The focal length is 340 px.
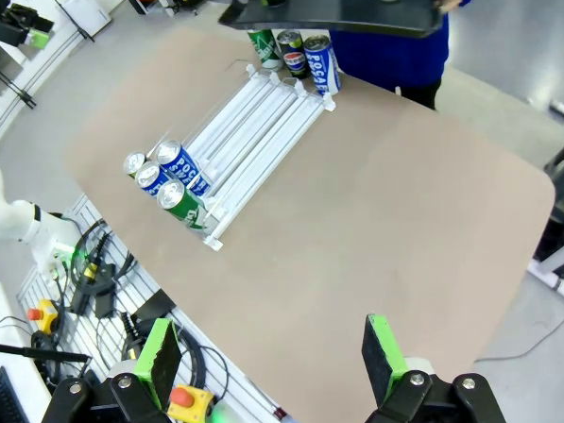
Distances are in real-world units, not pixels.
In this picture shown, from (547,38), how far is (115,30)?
12.975ft

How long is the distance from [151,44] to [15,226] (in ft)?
8.120

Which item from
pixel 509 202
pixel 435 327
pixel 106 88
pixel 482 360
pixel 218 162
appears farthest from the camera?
pixel 106 88

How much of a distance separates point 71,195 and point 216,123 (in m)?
1.982

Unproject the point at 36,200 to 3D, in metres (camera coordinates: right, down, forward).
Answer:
(-2.018, -0.095, 2.318)

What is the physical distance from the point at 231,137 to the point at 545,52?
220.0 centimetres

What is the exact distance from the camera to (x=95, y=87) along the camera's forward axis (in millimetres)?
2657

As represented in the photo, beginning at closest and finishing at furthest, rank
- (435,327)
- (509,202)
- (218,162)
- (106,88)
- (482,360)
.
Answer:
(435,327) → (509,202) → (218,162) → (482,360) → (106,88)

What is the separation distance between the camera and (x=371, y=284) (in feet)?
1.722

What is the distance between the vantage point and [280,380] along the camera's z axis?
0.502 m

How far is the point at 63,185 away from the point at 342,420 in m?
2.572

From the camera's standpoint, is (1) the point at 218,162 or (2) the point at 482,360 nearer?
(1) the point at 218,162

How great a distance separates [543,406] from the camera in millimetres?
951

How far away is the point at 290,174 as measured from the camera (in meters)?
0.649

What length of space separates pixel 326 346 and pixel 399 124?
0.428 metres

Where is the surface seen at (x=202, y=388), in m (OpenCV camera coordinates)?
(-0.173, 0.387, 0.669)

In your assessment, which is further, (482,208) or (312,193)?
(312,193)

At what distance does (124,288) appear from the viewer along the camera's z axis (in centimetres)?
83.5

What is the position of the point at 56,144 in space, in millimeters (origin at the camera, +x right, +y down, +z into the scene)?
(-1973, -589, 2514)

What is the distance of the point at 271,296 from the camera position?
564 millimetres

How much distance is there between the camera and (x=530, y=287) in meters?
1.177

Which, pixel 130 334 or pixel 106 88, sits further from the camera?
pixel 106 88

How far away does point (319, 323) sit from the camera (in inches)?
20.63
